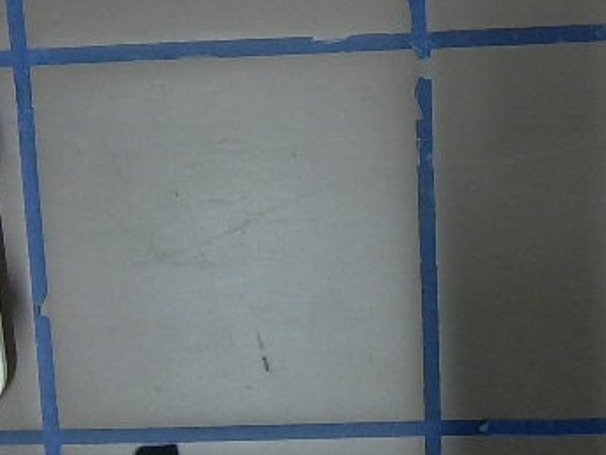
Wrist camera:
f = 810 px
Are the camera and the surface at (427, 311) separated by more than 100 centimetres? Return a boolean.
false
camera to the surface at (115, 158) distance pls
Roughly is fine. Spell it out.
fifty centimetres
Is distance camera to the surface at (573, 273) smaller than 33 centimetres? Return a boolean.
false
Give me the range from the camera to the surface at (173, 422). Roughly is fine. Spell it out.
fifty-three centimetres
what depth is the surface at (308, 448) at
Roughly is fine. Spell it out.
fifty-two centimetres
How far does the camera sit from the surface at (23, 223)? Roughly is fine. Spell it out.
fifty-one centimetres
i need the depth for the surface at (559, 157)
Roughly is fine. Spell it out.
forty-seven centimetres
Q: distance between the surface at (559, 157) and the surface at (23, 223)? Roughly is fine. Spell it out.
thirty-three centimetres
